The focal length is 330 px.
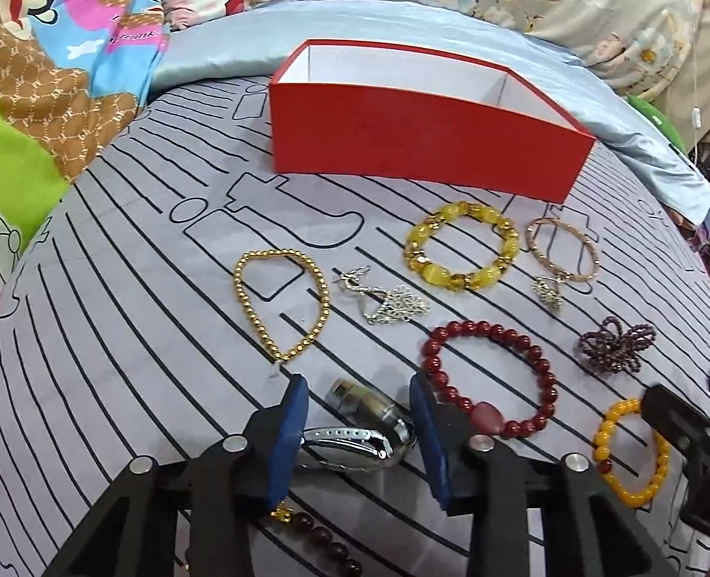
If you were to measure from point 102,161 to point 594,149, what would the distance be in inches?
22.57

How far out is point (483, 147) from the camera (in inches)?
7.41

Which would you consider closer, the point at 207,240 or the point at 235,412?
the point at 235,412

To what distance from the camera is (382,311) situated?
15.0 centimetres

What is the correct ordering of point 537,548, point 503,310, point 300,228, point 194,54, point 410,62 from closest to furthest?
point 537,548
point 503,310
point 300,228
point 410,62
point 194,54

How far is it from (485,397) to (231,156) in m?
0.232

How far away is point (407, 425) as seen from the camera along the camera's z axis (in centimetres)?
10.9

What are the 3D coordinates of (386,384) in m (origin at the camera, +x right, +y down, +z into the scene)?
(0.013, 0.039, 0.130)

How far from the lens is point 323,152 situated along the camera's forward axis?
0.197 meters

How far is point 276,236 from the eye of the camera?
0.173 m

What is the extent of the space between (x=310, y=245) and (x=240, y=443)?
11.6 cm

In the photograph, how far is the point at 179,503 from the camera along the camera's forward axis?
60 millimetres

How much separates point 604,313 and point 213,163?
0.289 m

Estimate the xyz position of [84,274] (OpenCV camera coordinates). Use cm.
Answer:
(-16.3, -0.9, 14.6)

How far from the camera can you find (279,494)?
0.066 metres

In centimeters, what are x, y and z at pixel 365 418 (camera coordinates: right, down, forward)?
(0.4, 4.7, 11.1)

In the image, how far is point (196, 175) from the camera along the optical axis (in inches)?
8.12

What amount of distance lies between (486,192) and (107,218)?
10.63 inches

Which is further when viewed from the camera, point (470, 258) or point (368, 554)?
point (470, 258)

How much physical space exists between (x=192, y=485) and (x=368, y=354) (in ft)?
0.297

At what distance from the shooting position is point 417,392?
0.106 meters

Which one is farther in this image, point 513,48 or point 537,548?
point 513,48

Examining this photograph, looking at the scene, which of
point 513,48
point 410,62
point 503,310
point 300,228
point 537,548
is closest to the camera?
point 537,548
